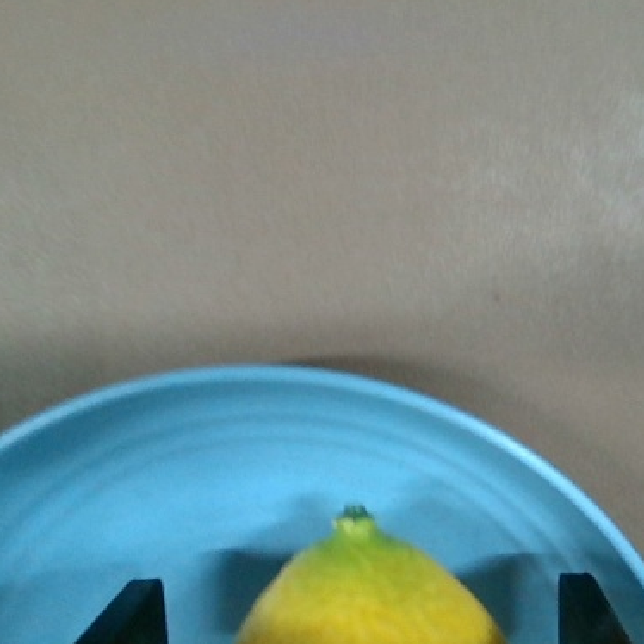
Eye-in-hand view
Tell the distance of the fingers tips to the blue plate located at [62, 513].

Around 7.3 cm

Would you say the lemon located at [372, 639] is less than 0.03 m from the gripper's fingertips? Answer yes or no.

No

